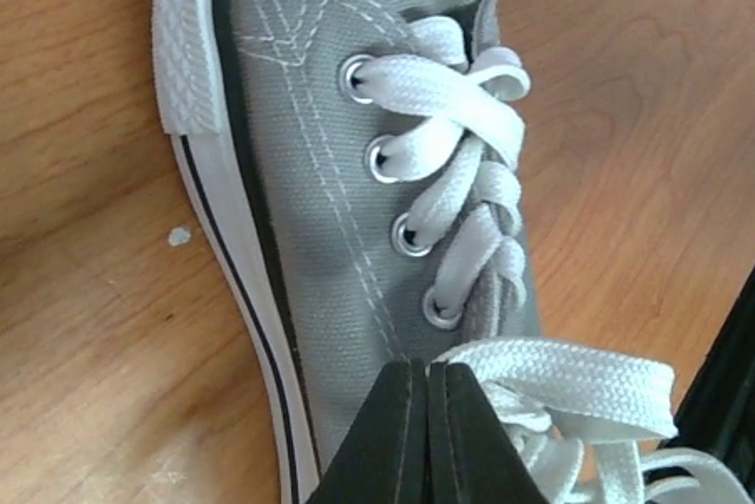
**Relative to where the hand is now, is the shoe at <322, 148> left or right?**
Left for the shoe at <322, 148>.

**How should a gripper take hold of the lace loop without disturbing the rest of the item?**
Close gently on the raised loop and avoid catching the canvas or the other strands.

**How far does the hand need to go straight ahead to be even with the shoe at <322, 148>?**
Around 1.5 inches to go.

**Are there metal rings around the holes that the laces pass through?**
Yes, silver-coloured ones.

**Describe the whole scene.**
A grey canvas sneaker with white laces and a white rubber sole with a dark stripe rests on a brown wood-grain surface. Dark gripper fingers reach in from the bottom edge near a loop of the laces. A small pale fleck lies on the surface to the left of the sneaker, and a dark object is partly visible at the right edge.

